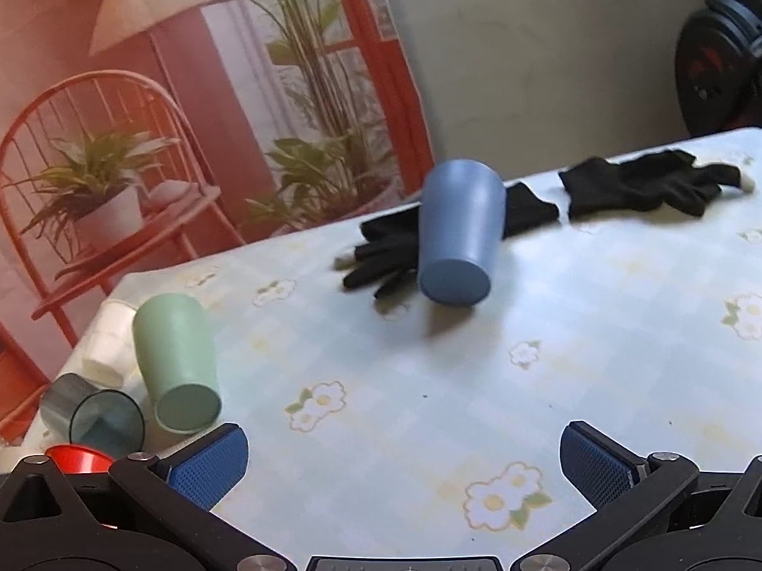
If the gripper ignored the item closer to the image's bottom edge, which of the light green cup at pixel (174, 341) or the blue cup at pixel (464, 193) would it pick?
The blue cup.
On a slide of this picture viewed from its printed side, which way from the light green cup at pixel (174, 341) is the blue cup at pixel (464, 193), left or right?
Right.
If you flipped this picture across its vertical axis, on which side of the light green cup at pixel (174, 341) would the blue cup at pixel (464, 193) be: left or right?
Left.
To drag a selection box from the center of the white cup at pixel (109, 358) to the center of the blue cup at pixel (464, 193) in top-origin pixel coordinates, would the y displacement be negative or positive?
Negative.
